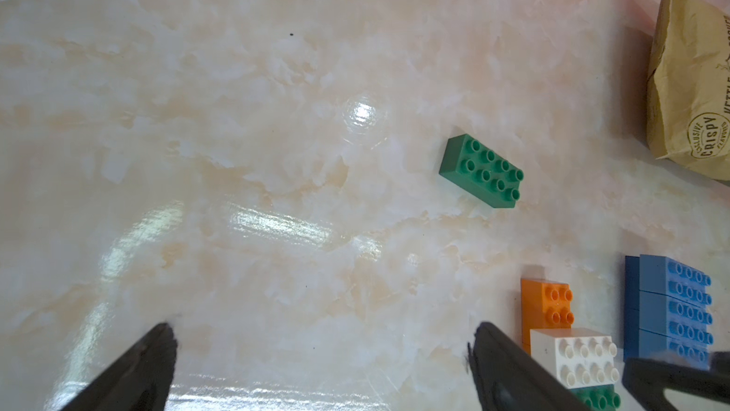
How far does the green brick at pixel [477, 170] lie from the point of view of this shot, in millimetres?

around 245 mm

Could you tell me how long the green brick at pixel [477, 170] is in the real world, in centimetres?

around 7 cm

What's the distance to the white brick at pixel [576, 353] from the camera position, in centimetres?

around 22 cm

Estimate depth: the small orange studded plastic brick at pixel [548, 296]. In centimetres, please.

around 25 cm

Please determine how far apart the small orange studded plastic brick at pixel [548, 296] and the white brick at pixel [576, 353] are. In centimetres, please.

around 4 cm

